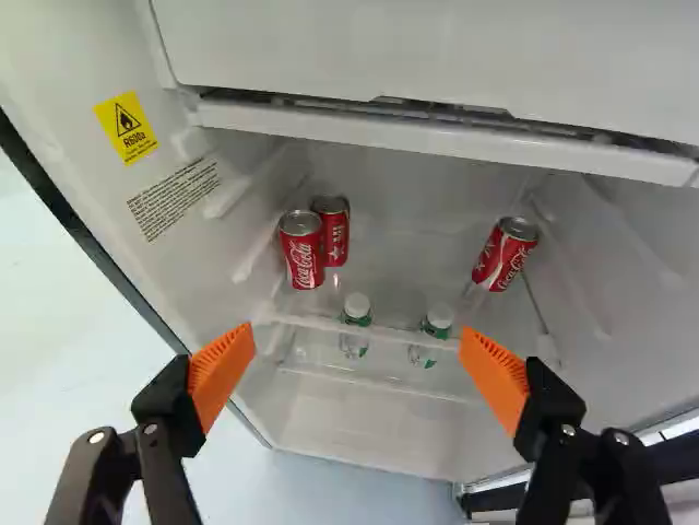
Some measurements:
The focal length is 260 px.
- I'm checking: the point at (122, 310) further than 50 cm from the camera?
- yes
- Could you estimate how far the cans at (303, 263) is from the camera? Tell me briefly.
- In this image, the depth of the cans at (303, 263) is roughly 34.3 cm.
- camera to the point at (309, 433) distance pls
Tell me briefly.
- Along the camera's viewing axis, the point at (309, 433) is 57.6 cm out.
